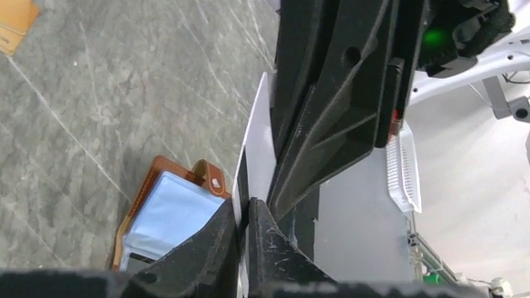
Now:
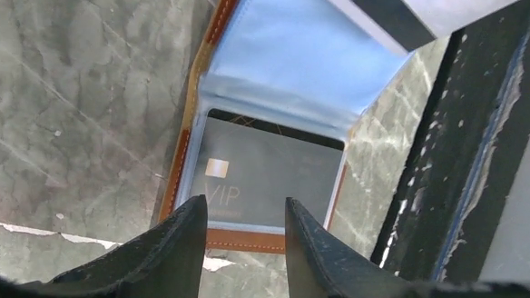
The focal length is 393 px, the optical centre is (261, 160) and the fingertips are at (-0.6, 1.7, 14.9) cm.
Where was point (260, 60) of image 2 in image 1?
[159, 224]
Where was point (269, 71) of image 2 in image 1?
[162, 230]
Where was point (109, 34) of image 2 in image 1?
[74, 211]
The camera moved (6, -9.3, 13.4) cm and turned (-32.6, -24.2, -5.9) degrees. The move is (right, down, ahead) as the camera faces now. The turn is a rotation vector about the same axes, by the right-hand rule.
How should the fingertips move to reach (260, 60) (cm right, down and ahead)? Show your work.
Match in image 1: (159, 224)
Lens distortion: small
With the camera's turn undone = (159, 224) rotated by (32.6, 24.2, 5.9) degrees = (337, -15)
Parallax in x = 337 - 260 = 77 px
Pixels from centre = 337 - 261 = 76 px
Depth = (focal length * move right - pixels from centre * move ahead) / parallax = (393 * 6 - 76 * 13.4) / 77 = (2358 - 1018.4) / 77 = 1339.6 / 77 = 17.4 cm
Right of the camera = (x - centre x) * depth / focal length = (260 - 261) * 17.4 / 393 = 0.0 cm
Down from the camera = (y - centre y) * depth / focal length = (60 - 160) * 17.4 / 393 = -4.4 cm
From the fingertips = (right, down, depth) - fingertips = (0.0, -4.4, 17.4) - (-0.6, 1.7, 14.9) = (0.6, -6.1, 2.5) cm
Would the fingertips close on that exact spot? no
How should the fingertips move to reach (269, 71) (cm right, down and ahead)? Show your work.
Match in image 1: (162, 230)
Lens distortion: small
With the camera's turn undone = (162, 230) rotated by (32.6, 24.2, 5.9) degrees = (340, -8)
Parallax in y = -8 - 71 = -79 px
Pixels from centre = -8 - 160 = -168 px
Depth = (focal length * move down - pixels from centre * move ahead) / parallax = (393 * (-9.3) - (-168) * 13.4) / (-79) = (-3654.9 - (-2251.2)) / (-79) = -1403.7 / (-79) = 17.8 cm
Right of the camera = (x - centre x) * depth / focal length = (269 - 261) * 17.8 / 393 = 0.4 cm
Down from the camera = (y - centre y) * depth / focal length = (71 - 160) * 17.8 / 393 = -4.0 cm
From the fingertips = (right, down, depth) - fingertips = (0.4, -4.0, 17.8) - (-0.6, 1.7, 14.9) = (1.0, -5.7, 2.9) cm
Would the fingertips close on that exact spot? no
